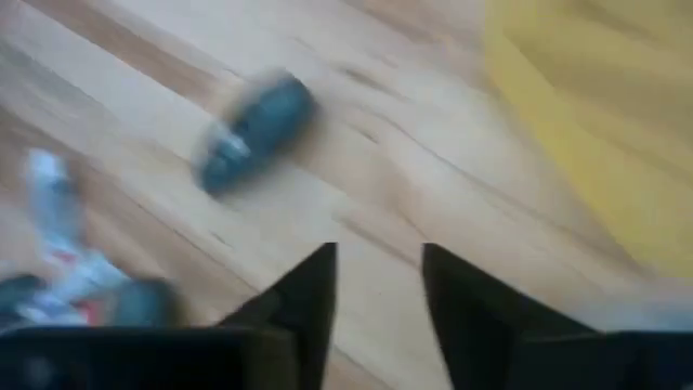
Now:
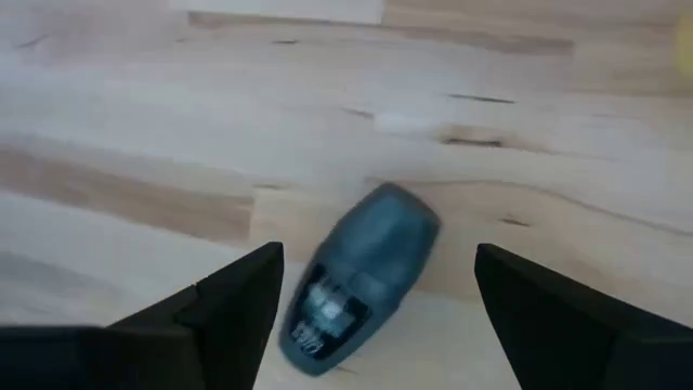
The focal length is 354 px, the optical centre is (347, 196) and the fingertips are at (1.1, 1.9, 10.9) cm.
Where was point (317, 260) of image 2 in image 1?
[244, 118]
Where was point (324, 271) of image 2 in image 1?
[247, 126]
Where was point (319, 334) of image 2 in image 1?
[226, 160]
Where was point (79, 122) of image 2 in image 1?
out of view
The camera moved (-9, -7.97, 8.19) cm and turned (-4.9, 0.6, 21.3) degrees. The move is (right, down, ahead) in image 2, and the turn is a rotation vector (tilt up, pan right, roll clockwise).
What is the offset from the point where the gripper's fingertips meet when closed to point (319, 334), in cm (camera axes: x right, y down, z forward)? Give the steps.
Match in image 1: (226, 160)
Lens distortion: small
Without the rotation = (226, 160) rotated by (4.9, -0.6, -21.3) degrees = (211, 177)
Shift in y = 177 − 334 = -157 px
Pixels from centre = 177 − 196 = -19 px
Depth = (focal length × move down − pixels from centre × move ahead) / shift = (354 × (-7.97) − (-19) × 8.19) / (-157) = (-2821.38 − (-155.61)) / (-157) = -2665.77 / (-157) = 17.0 cm
Right of the camera = (x − centre x) × depth / focal length = (319 − 347) × 17.0 / 354 = -1.3 cm
Down from the camera = (y − centre y) × depth / focal length = (334 − 196) × 17.0 / 354 = 6.6 cm
From the fingertips = (right, down, depth) − fingertips = (-1.3, 6.6, 17.0) − (1.1, 1.9, 10.9) = (-2.4, 4.7, 6.1) cm
Between the fingers? no
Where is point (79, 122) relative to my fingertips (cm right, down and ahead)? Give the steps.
Match in image 1: out of view, so can't triangulate
Depth by eye ≈ 23.1 cm
Right of the camera ≈ -17.7 cm
Down from the camera ≈ -4.9 cm
From the fingertips = (right, down, depth) − fingertips = (-17.7, -4.9, 23.1) − (1.1, 1.9, 10.9) = (-18.8, -6.8, 12.2) cm
Between the fingers? no
